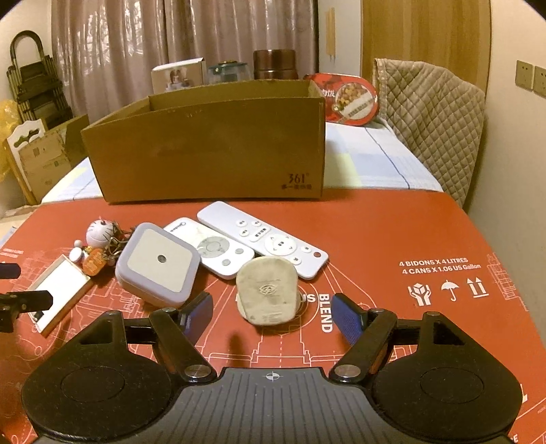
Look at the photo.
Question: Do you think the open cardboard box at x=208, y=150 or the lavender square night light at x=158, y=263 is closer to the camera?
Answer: The lavender square night light

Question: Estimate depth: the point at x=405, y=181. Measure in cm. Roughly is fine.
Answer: 35cm

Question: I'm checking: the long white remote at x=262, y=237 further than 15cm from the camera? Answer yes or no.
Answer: Yes

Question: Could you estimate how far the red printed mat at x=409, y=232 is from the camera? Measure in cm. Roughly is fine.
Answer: 27cm

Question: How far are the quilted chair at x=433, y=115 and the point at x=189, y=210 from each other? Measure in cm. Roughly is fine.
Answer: 73cm

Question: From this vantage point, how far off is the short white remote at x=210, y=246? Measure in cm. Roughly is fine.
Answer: 24cm

